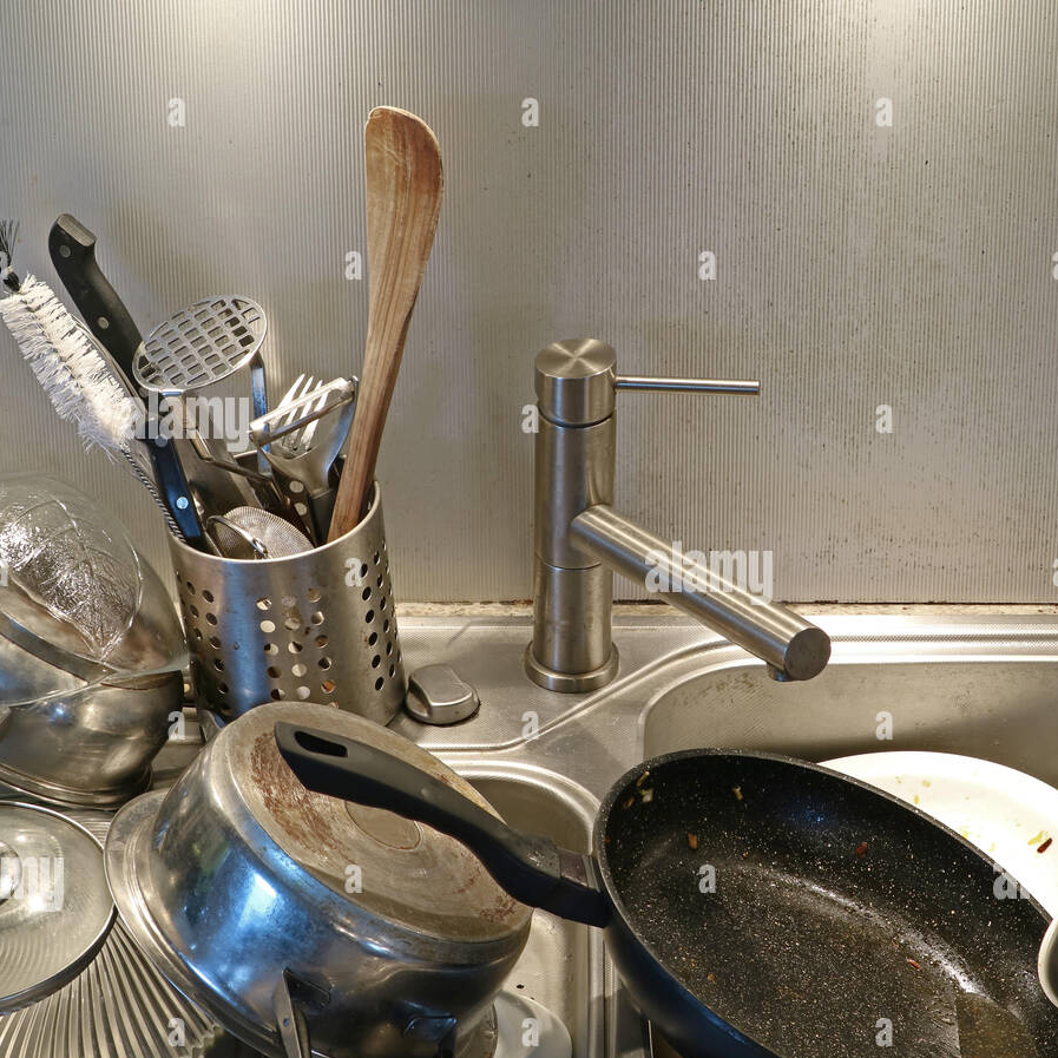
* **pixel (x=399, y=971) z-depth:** 110 cm
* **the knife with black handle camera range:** 128 cm
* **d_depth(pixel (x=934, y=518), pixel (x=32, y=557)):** 23 cm
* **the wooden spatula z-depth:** 126 cm
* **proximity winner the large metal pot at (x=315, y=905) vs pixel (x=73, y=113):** the large metal pot at (x=315, y=905)
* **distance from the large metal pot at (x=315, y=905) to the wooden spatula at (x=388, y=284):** 36 cm
